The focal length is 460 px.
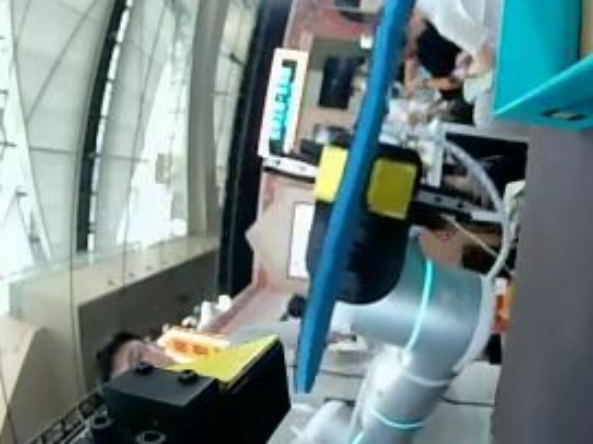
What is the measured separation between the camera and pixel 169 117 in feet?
22.225

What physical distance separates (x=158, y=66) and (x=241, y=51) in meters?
1.406

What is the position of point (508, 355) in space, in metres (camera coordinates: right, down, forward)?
(0.411, 0.281, 0.836)

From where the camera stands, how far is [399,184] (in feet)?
0.714

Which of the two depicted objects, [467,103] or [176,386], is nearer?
[176,386]

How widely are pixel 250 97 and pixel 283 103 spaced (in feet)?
1.940

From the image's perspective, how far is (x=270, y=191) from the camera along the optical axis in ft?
24.761

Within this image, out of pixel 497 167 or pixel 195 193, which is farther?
pixel 195 193

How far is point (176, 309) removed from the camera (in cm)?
701.7

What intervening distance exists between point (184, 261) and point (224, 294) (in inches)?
39.04

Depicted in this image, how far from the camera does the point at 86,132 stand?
5656 mm

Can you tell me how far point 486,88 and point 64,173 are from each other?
519.8 centimetres

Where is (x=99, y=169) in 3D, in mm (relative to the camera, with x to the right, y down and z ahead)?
(-2769, -626, 5932)

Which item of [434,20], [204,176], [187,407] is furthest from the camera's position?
[204,176]

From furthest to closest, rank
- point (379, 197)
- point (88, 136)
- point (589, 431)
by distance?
point (88, 136), point (589, 431), point (379, 197)

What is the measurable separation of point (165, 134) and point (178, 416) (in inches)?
281.19

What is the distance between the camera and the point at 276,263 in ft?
24.755

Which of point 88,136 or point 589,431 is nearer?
point 589,431

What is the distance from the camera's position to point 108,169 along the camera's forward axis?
6081 millimetres

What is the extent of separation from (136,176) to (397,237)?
671.3 centimetres

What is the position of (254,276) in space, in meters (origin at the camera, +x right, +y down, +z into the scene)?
(-0.717, 0.899, 7.666)

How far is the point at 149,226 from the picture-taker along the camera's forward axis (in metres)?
6.845

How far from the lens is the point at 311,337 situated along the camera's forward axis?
18.2cm
